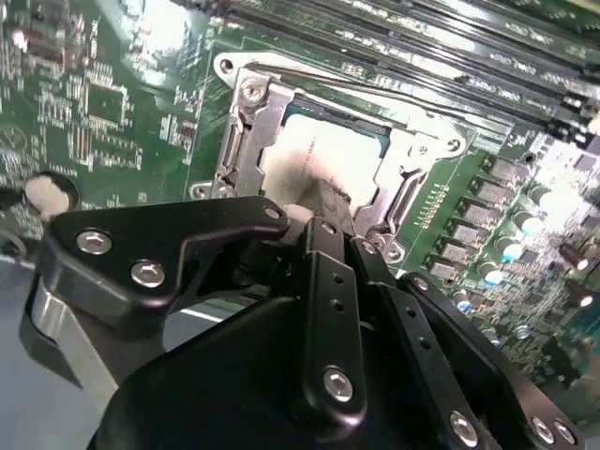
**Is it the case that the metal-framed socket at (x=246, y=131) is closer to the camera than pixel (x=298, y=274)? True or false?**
False.

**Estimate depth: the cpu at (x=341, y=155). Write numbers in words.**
Fifteen centimetres.

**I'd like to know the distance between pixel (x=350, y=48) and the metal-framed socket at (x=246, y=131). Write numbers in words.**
Five centimetres.

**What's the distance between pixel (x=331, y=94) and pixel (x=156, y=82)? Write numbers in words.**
Seven centimetres.

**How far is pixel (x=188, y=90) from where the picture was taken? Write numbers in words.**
Fifteen centimetres.

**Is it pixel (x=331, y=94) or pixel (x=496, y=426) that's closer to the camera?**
Pixel (x=496, y=426).

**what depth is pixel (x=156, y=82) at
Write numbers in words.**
Fifteen centimetres.

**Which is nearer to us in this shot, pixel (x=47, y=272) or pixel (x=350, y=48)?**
Pixel (x=47, y=272).

